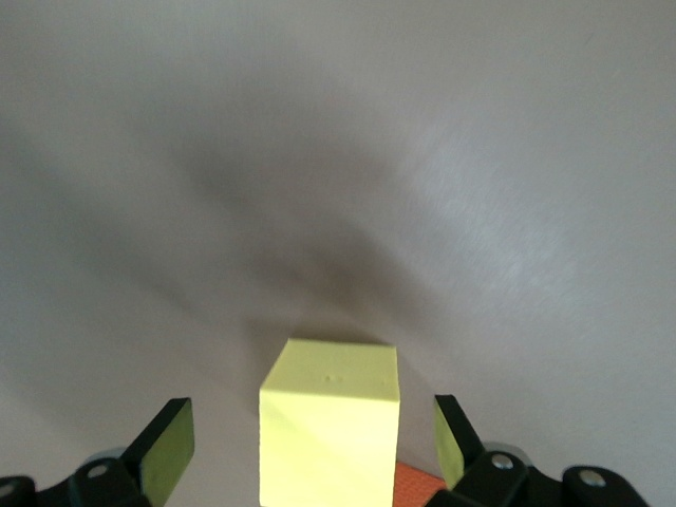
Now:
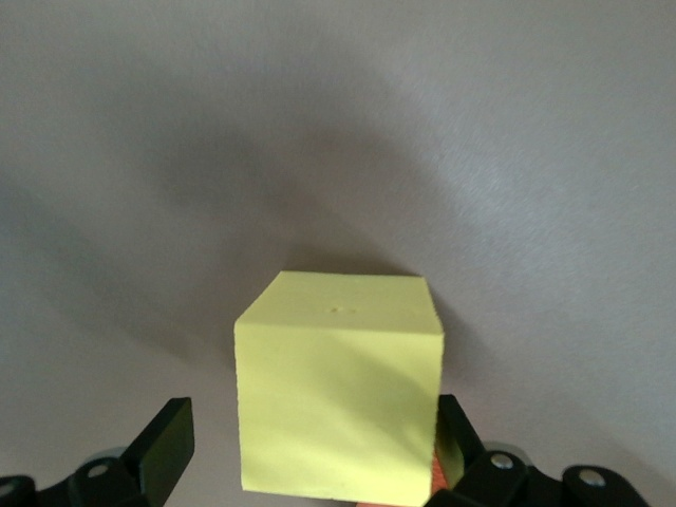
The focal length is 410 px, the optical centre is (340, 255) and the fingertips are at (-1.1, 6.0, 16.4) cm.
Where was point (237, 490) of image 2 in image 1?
[253, 503]
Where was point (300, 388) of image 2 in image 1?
[303, 436]
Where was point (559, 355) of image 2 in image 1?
[497, 407]
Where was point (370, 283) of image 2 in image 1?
[355, 352]
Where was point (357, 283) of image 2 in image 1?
[346, 352]
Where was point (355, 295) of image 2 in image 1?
[343, 364]
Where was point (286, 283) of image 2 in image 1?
[294, 352]
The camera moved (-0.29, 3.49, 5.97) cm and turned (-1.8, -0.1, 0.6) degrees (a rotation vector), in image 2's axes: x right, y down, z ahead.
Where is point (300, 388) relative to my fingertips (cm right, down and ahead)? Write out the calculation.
In image 1: (303, 436)
Lens distortion: small
With the camera's turn undone = (303, 436) rotated by (1.8, 0.1, -0.6) degrees = (306, 421)
Disparity in y = 421 - 388 = 33 px
Pixels from centre = 421 - 255 = 166 px
Depth = (focal length × move down - pixels from centre × move ahead) / disparity = (410 × 3.49 - 166 × 5.97) / 33 = (1430.9 - 991.02) / 33 = 439.88 / 33 = 13.3 cm
Right of the camera = (x - centre x) × depth / focal length = (300 - 340) × 13.3 / 410 = -1.3 cm
Down from the camera = (y - centre y) × depth / focal length = (388 - 255) × 13.3 / 410 = 4.3 cm
Offset = (right, down, depth) - fingertips = (-1.3, 4.3, 13.3) - (-1.1, 6.0, 16.4) = (-0.2, -1.7, -3.1) cm
Would closing now pinch that exact spot? no
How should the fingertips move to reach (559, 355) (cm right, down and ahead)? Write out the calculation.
In image 1: (497, 407)
Lens distortion: small
With the camera's turn undone = (497, 407) rotated by (1.8, 0.1, -0.6) degrees = (498, 391)
Disparity in x = 498 - 559 = -61 px
Pixels from centre = 498 - 340 = 158 px
Depth = (focal length × move right - pixels from centre × move ahead) / disparity = (410 × (-0.29) - 158 × 5.97) / (-61) = (-118.9 - 943.26) / (-61) = -1062.16 / (-61) = 17.4 cm
Right of the camera = (x - centre x) × depth / focal length = (559 - 340) × 17.4 / 410 = 9.3 cm
Down from the camera = (y - centre y) × depth / focal length = (355 - 255) × 17.4 / 410 = 4.2 cm
Offset = (right, down, depth) - fingertips = (9.3, 4.2, 17.4) - (-1.1, 6.0, 16.4) = (10.4, -1.8, 1.0) cm
Would closing now pinch that exact spot? no
